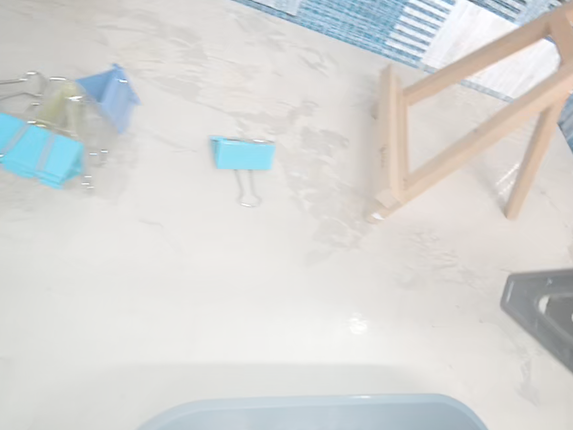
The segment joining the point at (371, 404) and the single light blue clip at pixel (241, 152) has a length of 9.1 in.
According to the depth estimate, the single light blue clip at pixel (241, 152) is 16.1 in from the camera.
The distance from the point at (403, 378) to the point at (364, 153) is 9.3 in.
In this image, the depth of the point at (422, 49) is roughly 25.7 in.
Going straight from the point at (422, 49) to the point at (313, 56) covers 8.1 in.
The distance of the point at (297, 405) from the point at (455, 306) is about 8.8 in.
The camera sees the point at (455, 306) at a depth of 16.1 in.
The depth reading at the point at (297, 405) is 9.9 in.
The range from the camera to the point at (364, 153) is 19.3 in.
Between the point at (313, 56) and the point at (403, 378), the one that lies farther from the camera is the point at (313, 56).
